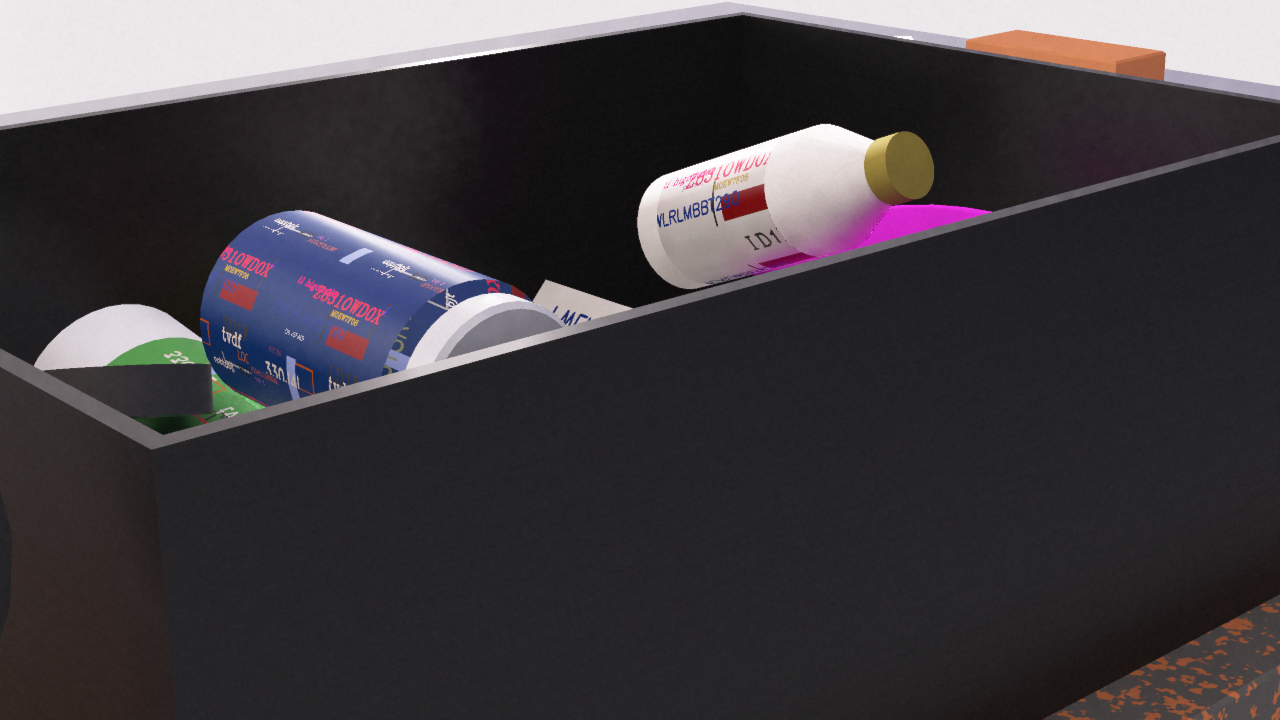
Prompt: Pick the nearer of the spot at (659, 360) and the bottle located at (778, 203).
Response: the spot at (659, 360)

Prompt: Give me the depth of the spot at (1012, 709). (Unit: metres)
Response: ~0.812 m

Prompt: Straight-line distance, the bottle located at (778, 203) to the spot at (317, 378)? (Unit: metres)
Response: ~0.304 m

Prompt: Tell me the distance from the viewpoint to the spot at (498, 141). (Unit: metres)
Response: ~1.070 m

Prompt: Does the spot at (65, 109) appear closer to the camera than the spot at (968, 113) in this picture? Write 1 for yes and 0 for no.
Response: 0

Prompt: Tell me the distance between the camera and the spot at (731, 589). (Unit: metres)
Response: ~0.681 m

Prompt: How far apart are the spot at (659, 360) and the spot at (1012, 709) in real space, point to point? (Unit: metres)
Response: ~0.270 m

